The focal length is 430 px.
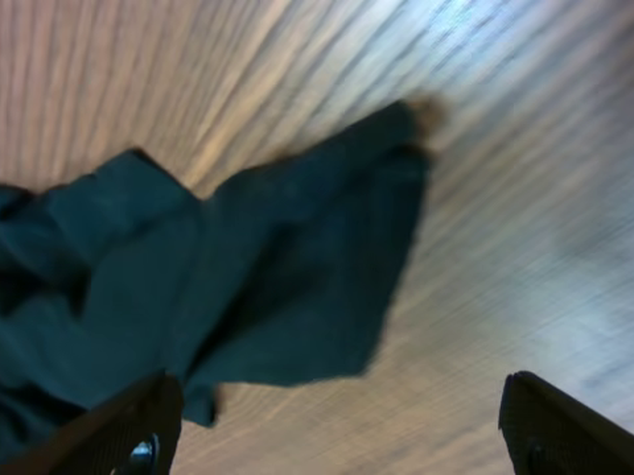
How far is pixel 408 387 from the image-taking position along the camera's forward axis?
187 millimetres

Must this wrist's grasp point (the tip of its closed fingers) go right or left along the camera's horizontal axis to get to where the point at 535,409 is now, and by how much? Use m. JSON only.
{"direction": "right", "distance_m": 0.036}

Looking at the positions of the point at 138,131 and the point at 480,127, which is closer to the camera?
the point at 480,127

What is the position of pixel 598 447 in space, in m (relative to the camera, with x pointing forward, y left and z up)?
(0.059, -0.041, -0.030)

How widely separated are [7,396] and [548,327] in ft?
1.19

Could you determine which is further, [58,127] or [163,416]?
[58,127]

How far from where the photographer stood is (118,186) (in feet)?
0.66

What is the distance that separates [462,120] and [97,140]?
16.4cm

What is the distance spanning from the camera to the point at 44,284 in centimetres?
25.1

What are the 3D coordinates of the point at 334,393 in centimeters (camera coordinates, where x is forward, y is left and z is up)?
(21.0, -0.9, -7.7)

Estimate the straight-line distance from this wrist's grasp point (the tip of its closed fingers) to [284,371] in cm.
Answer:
10.1

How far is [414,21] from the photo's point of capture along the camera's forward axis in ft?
0.40

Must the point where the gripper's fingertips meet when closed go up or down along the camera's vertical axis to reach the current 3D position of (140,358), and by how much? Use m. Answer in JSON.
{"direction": "down", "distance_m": 0.029}

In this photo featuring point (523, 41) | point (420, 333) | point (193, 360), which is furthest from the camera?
point (193, 360)

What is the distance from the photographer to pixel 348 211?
0.498 ft

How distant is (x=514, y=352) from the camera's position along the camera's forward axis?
15.6 cm

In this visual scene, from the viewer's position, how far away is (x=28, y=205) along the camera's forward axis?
232 millimetres

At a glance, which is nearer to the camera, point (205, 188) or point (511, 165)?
point (511, 165)

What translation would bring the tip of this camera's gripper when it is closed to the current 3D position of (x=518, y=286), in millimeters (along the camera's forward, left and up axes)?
(49, -64, 17)

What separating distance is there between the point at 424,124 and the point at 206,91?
8.3 centimetres

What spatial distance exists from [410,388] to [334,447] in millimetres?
70

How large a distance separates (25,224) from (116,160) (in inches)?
2.98

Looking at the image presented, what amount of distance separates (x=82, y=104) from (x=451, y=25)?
162 mm

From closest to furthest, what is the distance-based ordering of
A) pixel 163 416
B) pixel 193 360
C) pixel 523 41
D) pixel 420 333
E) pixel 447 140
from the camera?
pixel 163 416, pixel 523 41, pixel 447 140, pixel 420 333, pixel 193 360

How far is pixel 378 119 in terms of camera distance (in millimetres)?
129

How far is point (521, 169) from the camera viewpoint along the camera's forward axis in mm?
126

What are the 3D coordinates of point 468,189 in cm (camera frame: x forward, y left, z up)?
(13.6, -4.9, 1.6)
